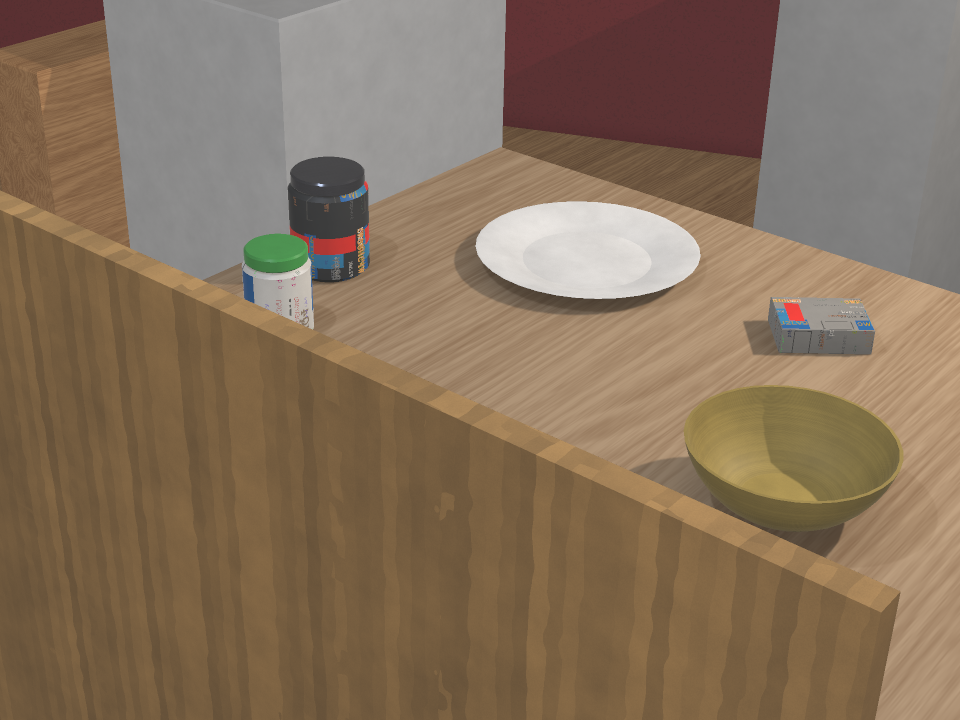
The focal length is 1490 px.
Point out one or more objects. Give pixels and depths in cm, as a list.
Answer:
- jar (331, 216): 159.4 cm

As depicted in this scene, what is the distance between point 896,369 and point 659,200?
0.455m

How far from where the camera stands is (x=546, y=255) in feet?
5.574

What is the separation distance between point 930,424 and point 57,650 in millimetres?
817

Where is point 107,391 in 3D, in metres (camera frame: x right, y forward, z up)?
(-0.261, 1.043, -0.022)

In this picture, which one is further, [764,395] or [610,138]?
[610,138]

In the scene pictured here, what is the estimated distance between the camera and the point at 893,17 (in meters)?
2.570

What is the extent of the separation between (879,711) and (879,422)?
0.303 metres

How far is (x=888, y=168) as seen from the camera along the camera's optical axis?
8.808 feet

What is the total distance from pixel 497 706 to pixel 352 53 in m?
1.753

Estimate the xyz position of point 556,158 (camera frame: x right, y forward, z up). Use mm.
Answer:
(204, 3977, 538)

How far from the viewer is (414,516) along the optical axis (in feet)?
2.864

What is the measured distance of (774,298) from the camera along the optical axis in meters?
1.563

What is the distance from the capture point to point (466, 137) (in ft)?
9.172

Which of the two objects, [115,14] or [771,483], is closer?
[771,483]

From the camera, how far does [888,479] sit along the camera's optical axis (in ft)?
4.071

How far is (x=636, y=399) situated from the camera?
4.712ft
